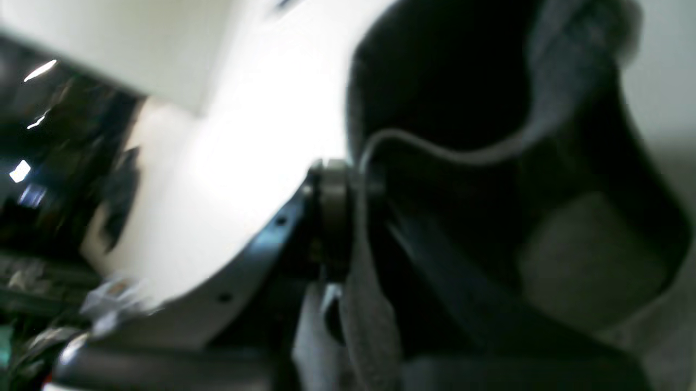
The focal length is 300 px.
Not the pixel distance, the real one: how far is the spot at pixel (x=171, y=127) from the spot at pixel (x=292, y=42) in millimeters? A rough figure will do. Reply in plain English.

Roughly 464 mm.

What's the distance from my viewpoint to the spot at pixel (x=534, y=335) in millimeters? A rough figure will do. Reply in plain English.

Approximately 49 mm.

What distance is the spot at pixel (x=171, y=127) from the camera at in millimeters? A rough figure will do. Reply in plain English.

Approximately 790 mm.

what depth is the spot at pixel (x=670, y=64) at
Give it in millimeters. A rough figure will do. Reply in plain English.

It's about 180 mm away.

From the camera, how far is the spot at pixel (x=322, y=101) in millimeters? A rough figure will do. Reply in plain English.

It's 401 mm away.

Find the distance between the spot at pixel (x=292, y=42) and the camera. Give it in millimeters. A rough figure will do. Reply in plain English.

The depth is 528 mm.

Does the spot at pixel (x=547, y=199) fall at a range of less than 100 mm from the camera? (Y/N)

N

